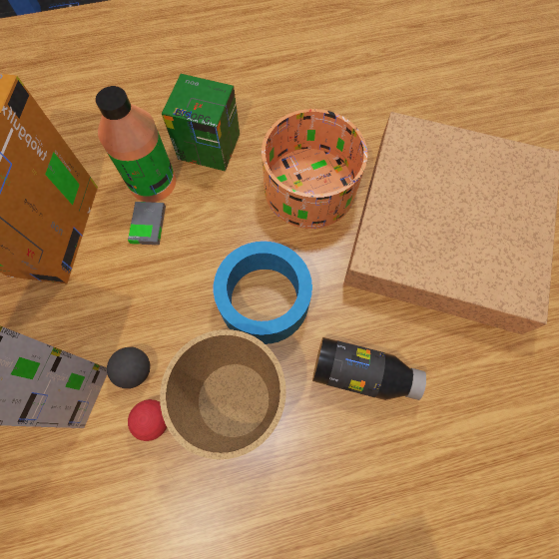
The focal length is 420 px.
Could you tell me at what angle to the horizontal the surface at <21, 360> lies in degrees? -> around 90°
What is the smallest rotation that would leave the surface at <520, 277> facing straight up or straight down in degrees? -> around 0°
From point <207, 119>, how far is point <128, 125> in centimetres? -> around 8.9 cm
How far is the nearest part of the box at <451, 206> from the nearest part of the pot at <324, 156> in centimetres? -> around 1.3 cm
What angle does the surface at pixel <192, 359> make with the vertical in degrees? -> around 4°
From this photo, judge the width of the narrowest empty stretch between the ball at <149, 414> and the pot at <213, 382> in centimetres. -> around 1.8 cm
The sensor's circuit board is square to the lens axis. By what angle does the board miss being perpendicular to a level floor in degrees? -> around 70°
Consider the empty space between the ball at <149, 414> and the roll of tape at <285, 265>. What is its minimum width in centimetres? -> around 10.3 cm
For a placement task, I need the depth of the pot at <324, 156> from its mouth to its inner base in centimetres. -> around 6.7 cm
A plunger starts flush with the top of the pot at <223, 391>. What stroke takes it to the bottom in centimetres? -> around 9.2 cm
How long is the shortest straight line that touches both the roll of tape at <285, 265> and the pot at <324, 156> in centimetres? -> around 4.9 cm
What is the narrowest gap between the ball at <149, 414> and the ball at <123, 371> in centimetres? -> around 1.7 cm
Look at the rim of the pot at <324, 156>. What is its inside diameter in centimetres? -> around 11.0 cm
